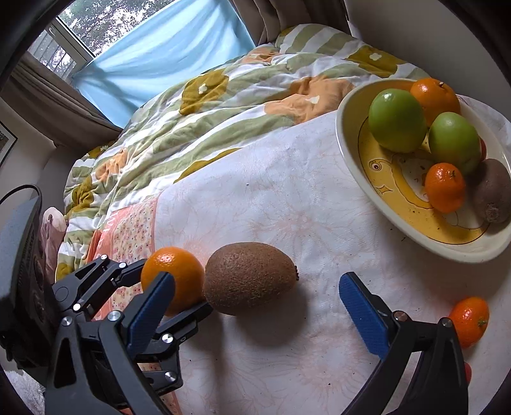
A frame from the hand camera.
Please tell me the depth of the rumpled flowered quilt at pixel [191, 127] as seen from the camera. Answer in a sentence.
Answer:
It's about 58 cm away.
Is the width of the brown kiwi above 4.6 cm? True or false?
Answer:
True
